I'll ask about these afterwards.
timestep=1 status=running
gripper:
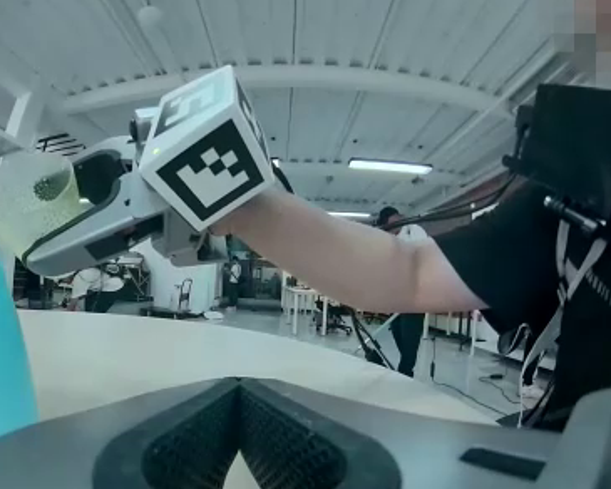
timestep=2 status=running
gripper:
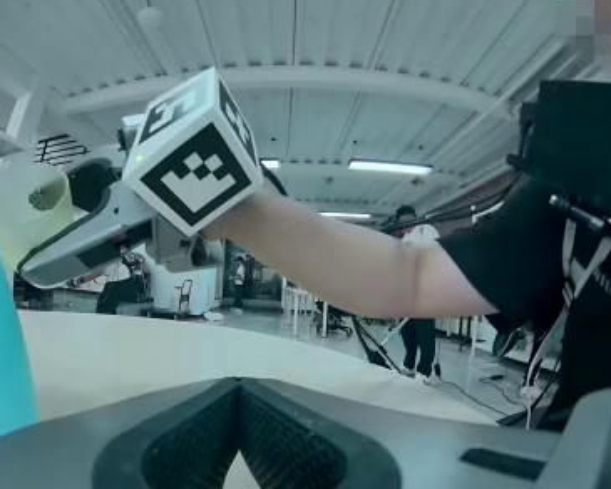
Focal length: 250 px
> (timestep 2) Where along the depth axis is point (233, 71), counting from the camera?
210cm
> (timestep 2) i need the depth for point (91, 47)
141cm
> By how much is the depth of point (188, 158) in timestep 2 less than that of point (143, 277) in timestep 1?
420cm
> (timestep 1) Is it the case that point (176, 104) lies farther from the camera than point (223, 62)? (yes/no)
no
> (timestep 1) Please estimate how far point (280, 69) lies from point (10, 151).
256cm
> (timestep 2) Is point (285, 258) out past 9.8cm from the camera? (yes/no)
yes
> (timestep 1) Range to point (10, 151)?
113cm
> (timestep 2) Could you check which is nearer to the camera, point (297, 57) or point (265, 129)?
point (297, 57)
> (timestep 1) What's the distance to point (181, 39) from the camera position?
167cm
